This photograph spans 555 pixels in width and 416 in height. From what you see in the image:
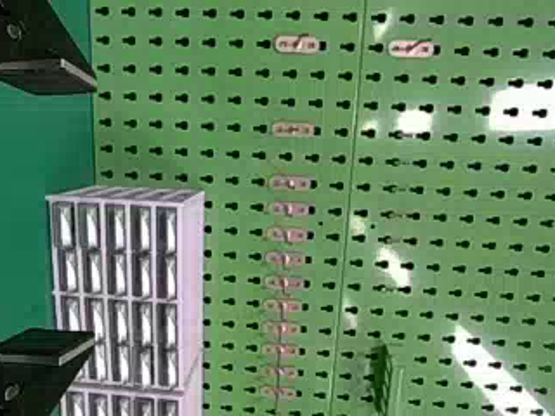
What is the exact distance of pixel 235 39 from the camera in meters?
0.67

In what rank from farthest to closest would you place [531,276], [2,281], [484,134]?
[531,276] > [484,134] > [2,281]

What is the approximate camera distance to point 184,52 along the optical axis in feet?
2.23

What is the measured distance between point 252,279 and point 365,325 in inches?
9.73

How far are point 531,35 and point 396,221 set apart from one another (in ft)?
1.28

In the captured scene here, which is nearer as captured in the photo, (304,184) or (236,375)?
(304,184)

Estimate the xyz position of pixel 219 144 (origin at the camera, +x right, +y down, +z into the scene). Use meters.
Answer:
(-0.110, -0.120, 0.709)

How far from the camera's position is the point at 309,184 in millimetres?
714

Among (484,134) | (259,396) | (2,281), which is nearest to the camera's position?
(2,281)

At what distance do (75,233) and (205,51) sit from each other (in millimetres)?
390

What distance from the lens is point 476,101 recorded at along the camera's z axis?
67.7 cm

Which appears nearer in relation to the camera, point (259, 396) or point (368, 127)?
point (368, 127)

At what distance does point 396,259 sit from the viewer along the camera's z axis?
736 millimetres

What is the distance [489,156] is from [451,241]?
0.17 metres

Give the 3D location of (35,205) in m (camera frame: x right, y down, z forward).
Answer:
(-0.372, -0.004, 0.561)

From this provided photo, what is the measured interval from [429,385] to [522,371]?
18.8cm

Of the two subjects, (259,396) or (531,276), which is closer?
(531,276)

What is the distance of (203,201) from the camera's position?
727 mm

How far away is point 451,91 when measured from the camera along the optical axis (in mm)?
675

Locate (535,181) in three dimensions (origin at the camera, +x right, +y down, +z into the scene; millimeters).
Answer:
(474, -49, 699)

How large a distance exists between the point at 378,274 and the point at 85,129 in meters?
0.63

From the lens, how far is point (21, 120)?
1.712 ft

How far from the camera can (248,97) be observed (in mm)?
691
